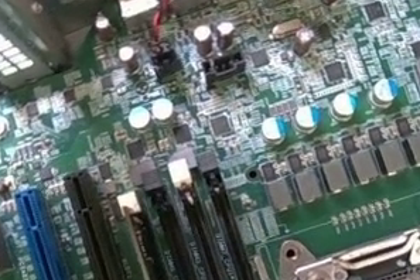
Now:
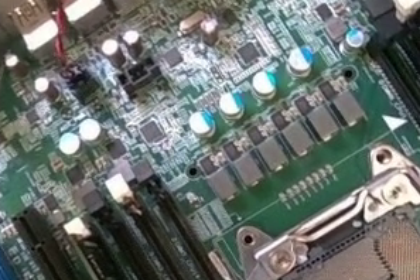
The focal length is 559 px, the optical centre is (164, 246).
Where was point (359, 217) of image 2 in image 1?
[405, 257]
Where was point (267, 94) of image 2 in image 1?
[344, 116]
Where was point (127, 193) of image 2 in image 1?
[187, 179]
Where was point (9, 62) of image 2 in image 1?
[99, 24]
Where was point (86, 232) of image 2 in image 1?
[137, 208]
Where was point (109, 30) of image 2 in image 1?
[203, 16]
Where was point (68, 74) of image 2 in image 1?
[157, 49]
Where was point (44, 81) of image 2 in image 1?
[129, 50]
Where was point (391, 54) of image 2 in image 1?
out of view
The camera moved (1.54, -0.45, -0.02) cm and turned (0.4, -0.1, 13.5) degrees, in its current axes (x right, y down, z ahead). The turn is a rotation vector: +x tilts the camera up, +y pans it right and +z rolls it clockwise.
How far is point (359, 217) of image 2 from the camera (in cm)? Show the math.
Match in image 1: (405, 257)
Lens distortion: small
Corrected for the turn = (405, 257) rotated by (-0.4, 0.1, -13.5) degrees = (402, 204)
Parallax in x = 402 - 359 = 43 px
Pixels from centre = 402 - 164 = 238 px
Depth = (focal length * move right - pixels from centre * move ahead) / parallax = (559 * 1.54 - 238 * (-0.02)) / 43 = (860.86 - (-4.76)) / 43 = 865.62 / 43 = 20.1 cm
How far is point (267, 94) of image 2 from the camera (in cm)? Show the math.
Match in image 1: (344, 116)
Lens distortion: small
Corrected for the turn = (344, 116) rotated by (-0.4, 0.1, -13.5) degrees = (310, 82)
Parallax in x = 310 - 267 = 43 px
Pixels from centre = 310 - 164 = 146 px
Depth = (focal length * move right - pixels from centre * move ahead) / parallax = (559 * 1.54 - 146 * (-0.02)) / 43 = (860.86 - (-2.92)) / 43 = 863.78 / 43 = 20.1 cm
